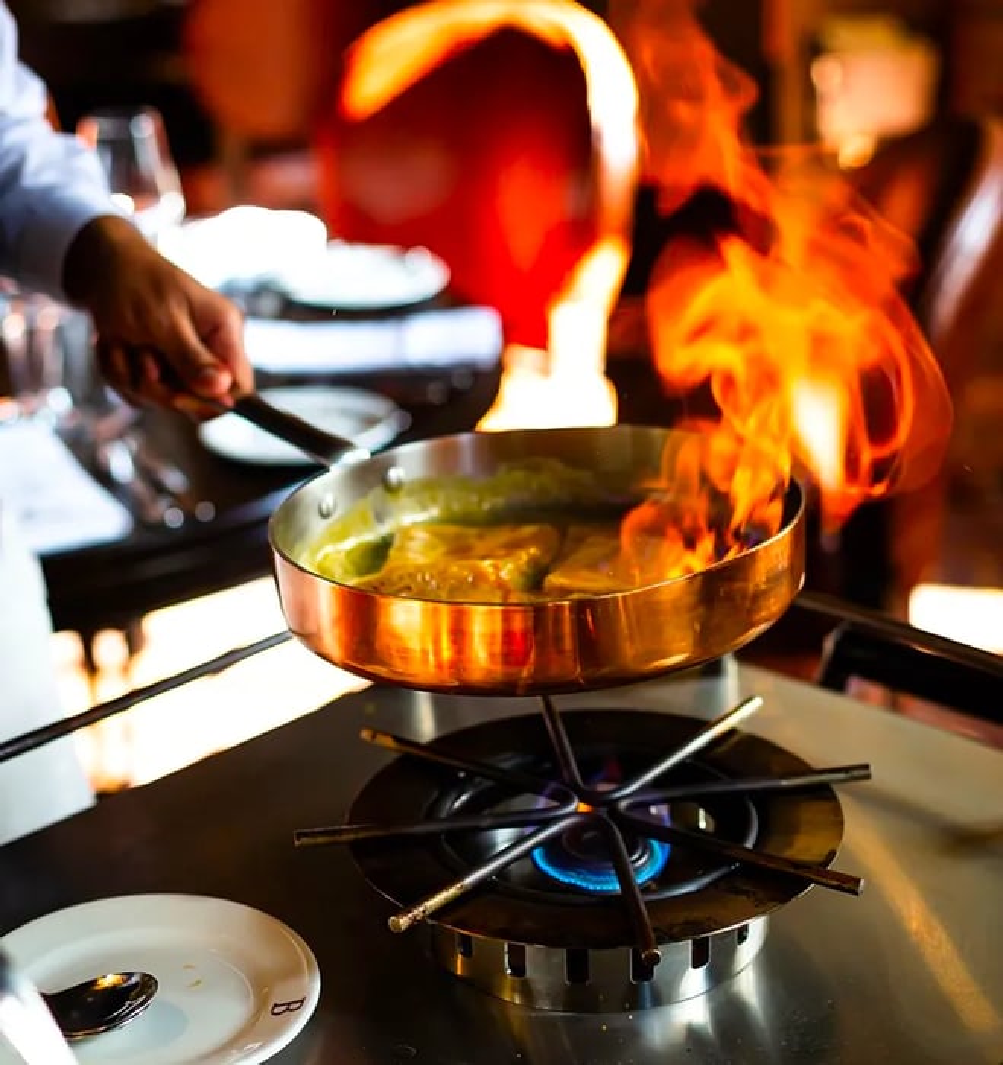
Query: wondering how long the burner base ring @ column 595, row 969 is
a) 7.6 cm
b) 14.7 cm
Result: b)
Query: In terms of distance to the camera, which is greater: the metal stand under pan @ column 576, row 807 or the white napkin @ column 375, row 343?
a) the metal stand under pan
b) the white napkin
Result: b)
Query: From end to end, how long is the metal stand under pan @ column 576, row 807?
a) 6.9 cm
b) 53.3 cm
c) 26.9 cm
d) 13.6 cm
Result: c)
